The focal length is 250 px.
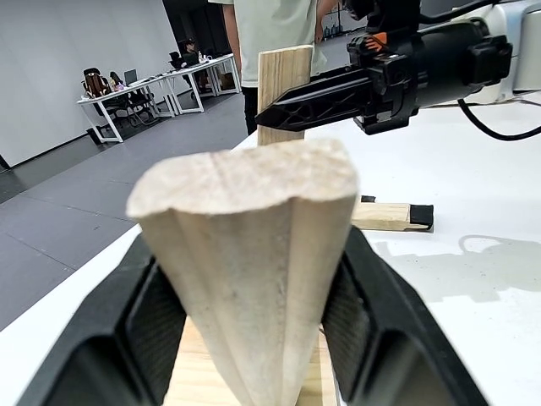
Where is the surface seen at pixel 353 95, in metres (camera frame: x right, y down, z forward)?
(0.060, -0.083, 0.179)

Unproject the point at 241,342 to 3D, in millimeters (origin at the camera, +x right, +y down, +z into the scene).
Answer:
(-8, 40, 79)

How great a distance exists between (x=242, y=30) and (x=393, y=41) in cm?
107.3

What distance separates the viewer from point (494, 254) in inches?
10.76

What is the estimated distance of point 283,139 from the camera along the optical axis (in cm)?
20.7

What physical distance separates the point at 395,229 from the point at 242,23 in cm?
106.7

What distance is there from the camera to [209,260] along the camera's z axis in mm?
57

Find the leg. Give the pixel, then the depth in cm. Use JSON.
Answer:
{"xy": [249, 253], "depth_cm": 5.6}

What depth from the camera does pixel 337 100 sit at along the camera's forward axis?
18.3 cm

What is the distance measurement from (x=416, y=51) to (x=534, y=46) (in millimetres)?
73

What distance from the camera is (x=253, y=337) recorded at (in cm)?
7.6

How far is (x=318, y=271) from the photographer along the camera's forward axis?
61mm

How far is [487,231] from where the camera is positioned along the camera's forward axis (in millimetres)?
300

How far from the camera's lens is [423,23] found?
173 mm

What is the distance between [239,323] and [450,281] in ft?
0.892

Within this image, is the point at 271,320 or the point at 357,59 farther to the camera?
the point at 357,59

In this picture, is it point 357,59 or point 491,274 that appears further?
point 491,274

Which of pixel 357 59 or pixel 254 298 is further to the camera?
pixel 357 59
